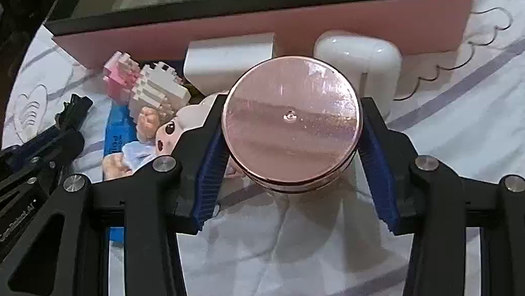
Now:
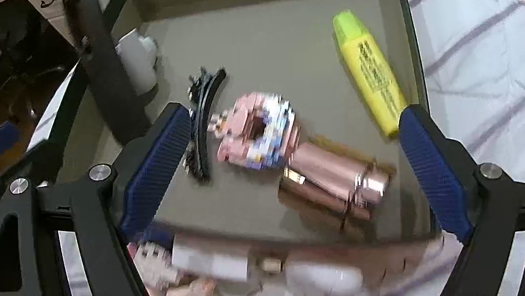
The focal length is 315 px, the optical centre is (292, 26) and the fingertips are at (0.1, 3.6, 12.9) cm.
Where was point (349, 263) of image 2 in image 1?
[384, 39]
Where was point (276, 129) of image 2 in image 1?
out of view
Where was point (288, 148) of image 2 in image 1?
out of view
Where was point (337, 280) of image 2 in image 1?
[374, 53]
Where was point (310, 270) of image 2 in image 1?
[342, 43]
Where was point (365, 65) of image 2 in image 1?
out of view
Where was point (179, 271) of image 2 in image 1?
[191, 88]
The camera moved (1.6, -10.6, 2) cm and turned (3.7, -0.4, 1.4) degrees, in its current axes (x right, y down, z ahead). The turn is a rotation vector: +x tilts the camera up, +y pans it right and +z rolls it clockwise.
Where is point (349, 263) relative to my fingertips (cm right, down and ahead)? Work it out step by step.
Match in image 1: (384, 39)
Lens distortion: too large to triangulate
Estimated depth ≈ 12.6 cm
Right of the camera ≈ 2.9 cm
Down from the camera ≈ 12.2 cm
From the fingertips = (right, down, depth) - fingertips = (2.9, 12.2, 12.6) - (0.1, 3.6, 12.9) = (2.8, 8.6, -0.3) cm
Would closing now pinch that exact spot? no
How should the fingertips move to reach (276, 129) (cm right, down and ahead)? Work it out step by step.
Match in image 1: out of view, so can't triangulate
Estimated depth ≈ 19.0 cm
Right of the camera ≈ -1.0 cm
Down from the camera ≈ 6.5 cm
From the fingertips = (right, down, depth) - fingertips = (-1.0, 6.5, 19.0) - (0.1, 3.6, 12.9) = (-1.1, 2.9, 6.1) cm
Would closing now pinch that exact spot? no
